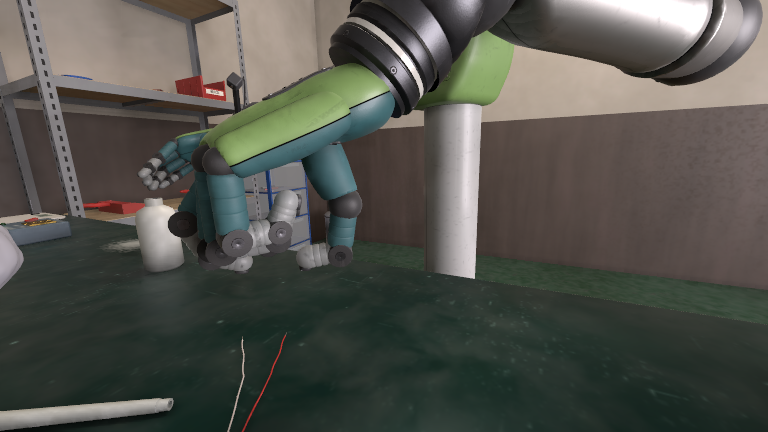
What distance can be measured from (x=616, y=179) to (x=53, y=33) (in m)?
3.359

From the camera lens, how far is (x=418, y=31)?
14.5 centimetres

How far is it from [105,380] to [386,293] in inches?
10.11

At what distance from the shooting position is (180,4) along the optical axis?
173.8cm

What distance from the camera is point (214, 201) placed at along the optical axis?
0.132m

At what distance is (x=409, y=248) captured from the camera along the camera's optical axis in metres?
2.943

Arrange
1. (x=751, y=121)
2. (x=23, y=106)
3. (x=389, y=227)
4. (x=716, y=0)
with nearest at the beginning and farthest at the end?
1. (x=716, y=0)
2. (x=23, y=106)
3. (x=751, y=121)
4. (x=389, y=227)

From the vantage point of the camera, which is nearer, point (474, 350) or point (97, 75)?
point (474, 350)

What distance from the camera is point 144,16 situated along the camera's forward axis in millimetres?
1718

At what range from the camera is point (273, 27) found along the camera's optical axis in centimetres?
253.8

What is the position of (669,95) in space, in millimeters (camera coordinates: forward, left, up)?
(1958, -1859, 785)

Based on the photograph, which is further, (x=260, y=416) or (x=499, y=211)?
(x=499, y=211)

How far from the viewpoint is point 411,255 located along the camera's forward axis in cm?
274.1

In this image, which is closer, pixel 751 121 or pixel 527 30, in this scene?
pixel 527 30

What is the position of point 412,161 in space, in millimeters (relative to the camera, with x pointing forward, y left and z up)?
(2822, -267, 512)

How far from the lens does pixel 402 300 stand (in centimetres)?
34.6

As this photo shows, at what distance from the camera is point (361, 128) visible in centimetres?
15.5

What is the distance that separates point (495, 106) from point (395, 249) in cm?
152.5

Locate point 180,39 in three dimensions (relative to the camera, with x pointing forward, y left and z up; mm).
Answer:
(1896, 1283, 1113)

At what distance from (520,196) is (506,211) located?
0.542ft

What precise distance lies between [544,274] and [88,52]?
3064 millimetres

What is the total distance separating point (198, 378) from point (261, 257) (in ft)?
0.939

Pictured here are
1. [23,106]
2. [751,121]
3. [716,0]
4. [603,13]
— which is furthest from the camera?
[751,121]
